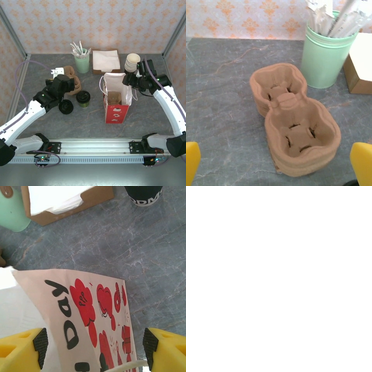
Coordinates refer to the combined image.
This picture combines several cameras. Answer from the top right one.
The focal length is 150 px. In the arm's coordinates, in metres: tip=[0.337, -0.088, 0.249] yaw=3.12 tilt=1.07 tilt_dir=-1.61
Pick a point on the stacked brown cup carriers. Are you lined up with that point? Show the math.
Stacked brown cup carriers: at (296, 124)
Going straight down, the gripper lands at: (275, 184)
Gap right in the picture ≈ 0.040 m
Gap up in the picture ≈ 0.090 m
Picture right, in the arm's axes = (cos(yaw), sin(yaw)) = (cos(3.12), sin(3.12)) = (-1.000, 0.022)
Picture up, in the arm's axes = (-sin(yaw), cos(yaw)) = (-0.022, -1.000)
Move = gap right · picture right + gap up · picture up = 0.040 · (-1.000, 0.022) + 0.090 · (-0.022, -1.000) = (-0.042, -0.089) m
Target = tip + move = (0.337, -0.088) + (-0.042, -0.089) = (0.295, -0.177) m
Distance to move = √((-0.042)² + (-0.089)²) = 0.098 m
Lined up (within 0.02 m)? 0.098 ≥ 0.02, so no
